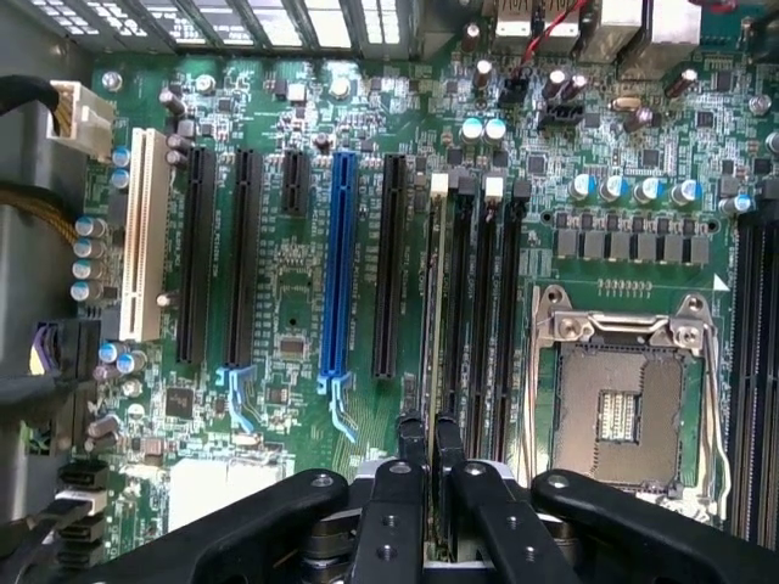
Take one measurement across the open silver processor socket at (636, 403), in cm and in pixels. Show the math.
Real size: about 7.9 cm
Opposite edges: (522, 396), (718, 408)
Size in pixels = sqrt((718 - 522)^2 + (408 - 396)^2) = 196 px
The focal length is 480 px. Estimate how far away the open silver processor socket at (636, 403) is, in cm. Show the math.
Distance from the camera = focal length * real size / size in pixels = 480 * 7.9 / 196 = 19.3 cm
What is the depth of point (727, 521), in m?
0.19
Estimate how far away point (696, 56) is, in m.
0.20
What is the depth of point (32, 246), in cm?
19.1
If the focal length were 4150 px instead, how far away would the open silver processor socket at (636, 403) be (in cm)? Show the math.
Distance from the camera = focal length * real size / size in pixels = 4150 * 7.9 / 196 = 167.3 cm
